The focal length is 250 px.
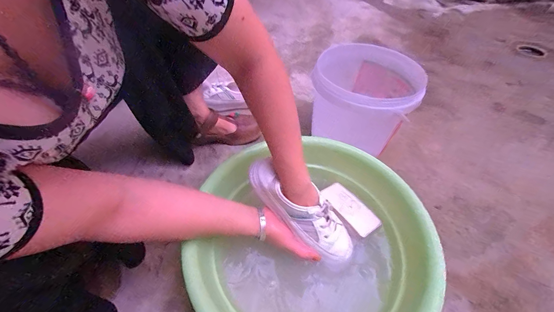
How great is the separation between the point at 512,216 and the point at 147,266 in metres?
0.766

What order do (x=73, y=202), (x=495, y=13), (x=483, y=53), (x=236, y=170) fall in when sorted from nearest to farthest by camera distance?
(x=73, y=202) → (x=236, y=170) → (x=483, y=53) → (x=495, y=13)

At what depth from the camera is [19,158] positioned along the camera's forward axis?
6.28 inches

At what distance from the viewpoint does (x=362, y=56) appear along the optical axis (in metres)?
0.665

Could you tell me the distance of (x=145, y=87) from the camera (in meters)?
0.482

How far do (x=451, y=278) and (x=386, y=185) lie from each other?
206 mm

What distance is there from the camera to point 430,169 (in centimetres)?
64.6

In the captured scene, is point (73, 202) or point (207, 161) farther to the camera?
point (207, 161)

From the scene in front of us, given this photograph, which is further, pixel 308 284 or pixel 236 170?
pixel 236 170

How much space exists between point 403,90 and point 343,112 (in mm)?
222

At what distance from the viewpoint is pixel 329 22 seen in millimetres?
1259

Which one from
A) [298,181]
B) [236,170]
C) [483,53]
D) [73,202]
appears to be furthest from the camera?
[483,53]

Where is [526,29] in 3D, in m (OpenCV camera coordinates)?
(1.156, -0.582, 1.172)

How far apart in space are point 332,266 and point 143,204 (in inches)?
11.96

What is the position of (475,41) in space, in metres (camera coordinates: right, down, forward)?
(0.919, -0.531, 1.172)

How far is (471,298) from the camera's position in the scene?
17.31 inches

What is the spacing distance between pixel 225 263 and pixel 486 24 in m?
1.588

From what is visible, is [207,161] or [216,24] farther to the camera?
[207,161]

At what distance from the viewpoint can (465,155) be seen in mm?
689

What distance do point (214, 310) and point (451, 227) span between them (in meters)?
0.501

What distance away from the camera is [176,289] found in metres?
0.443

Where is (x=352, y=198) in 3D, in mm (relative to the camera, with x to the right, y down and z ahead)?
(150, 84, 499)

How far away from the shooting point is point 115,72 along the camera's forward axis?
249mm
